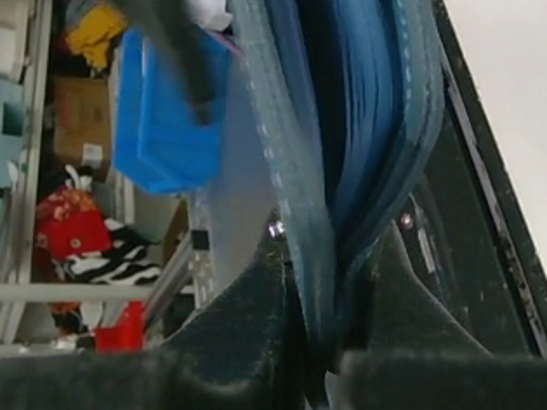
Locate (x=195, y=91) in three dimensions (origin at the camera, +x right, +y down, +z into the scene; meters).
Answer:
(-0.015, -0.023, 0.137)

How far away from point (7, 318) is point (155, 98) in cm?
154.5

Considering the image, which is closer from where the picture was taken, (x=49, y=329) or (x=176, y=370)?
(x=176, y=370)

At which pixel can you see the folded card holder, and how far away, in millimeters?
[330,59], 97 millimeters

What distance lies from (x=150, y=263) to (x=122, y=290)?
6.07 inches

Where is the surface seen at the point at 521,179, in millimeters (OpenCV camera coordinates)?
(161, -16, 429)

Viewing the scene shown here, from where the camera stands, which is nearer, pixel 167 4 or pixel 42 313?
pixel 167 4

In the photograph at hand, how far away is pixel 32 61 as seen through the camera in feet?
8.642

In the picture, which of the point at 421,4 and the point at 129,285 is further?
the point at 129,285

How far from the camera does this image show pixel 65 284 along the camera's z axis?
7.243 feet

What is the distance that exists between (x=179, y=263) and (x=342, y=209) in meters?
0.954

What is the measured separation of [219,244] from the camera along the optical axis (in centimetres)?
94.7

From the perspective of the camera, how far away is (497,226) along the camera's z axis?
45.0cm

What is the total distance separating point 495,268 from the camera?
45.1 cm

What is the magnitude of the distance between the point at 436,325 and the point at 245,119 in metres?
0.817

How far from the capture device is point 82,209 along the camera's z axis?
235.0cm

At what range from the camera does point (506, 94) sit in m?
0.446

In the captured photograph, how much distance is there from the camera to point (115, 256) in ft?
7.498
